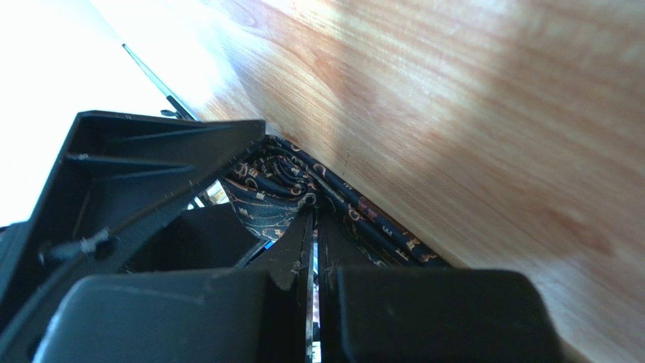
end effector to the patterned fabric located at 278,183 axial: 13 mm
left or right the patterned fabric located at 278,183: left
